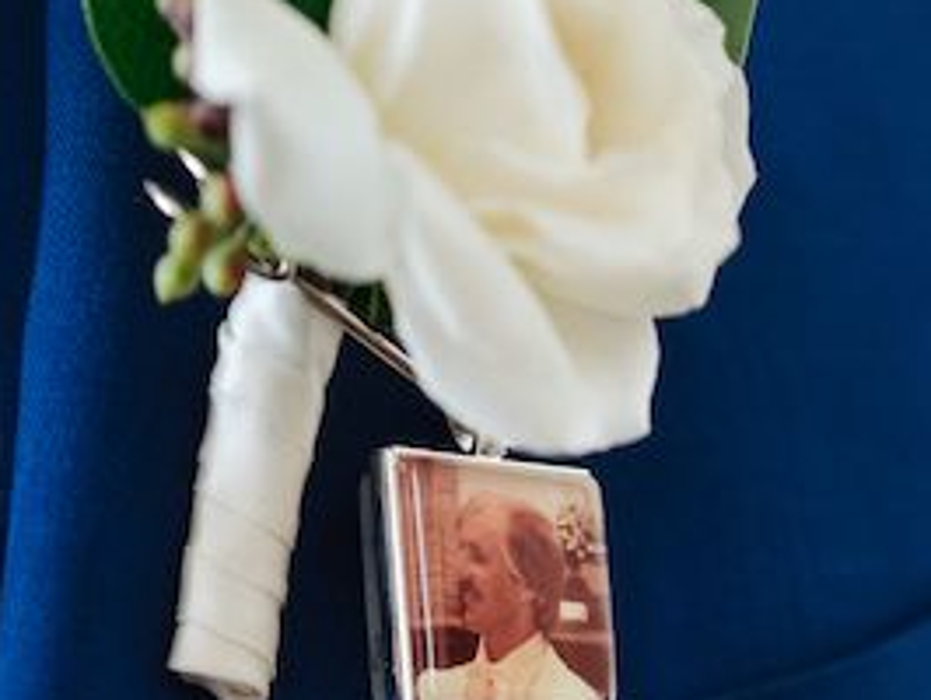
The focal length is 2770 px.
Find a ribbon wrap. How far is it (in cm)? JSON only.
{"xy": [250, 488], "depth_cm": 27.8}
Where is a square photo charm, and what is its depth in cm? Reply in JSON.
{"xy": [488, 589], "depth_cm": 28.5}
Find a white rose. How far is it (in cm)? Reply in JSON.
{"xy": [495, 124], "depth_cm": 23.3}
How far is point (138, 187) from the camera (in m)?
0.30
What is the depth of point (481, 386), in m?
0.23
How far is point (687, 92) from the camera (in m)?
0.24
